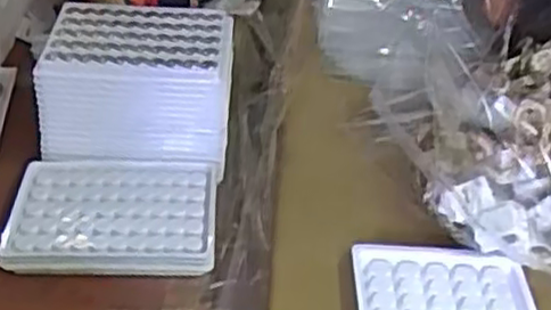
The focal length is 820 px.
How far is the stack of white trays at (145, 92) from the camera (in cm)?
58.5
